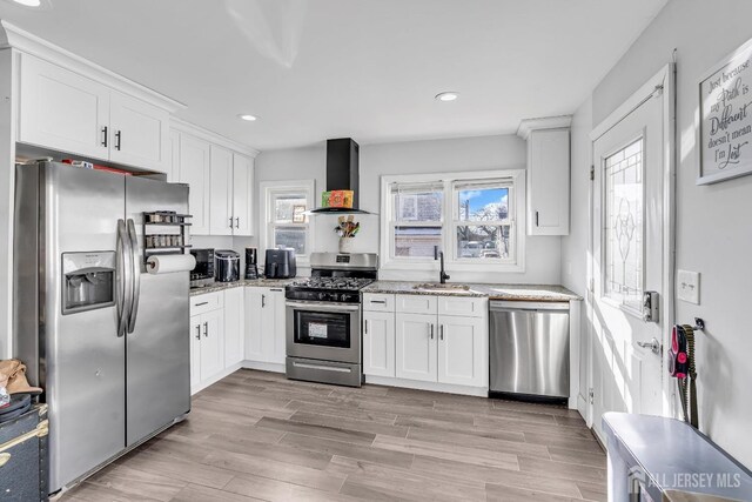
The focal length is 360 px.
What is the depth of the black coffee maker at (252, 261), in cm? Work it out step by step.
Edge pixels: (251, 247), (251, 279)
Actual size ≈ 38.4 cm
Apparent size = 279 - 247 = 32 px
Depth = focal length * actual size / apparent size = 360 * 38.4 / 32 = 432.0 cm
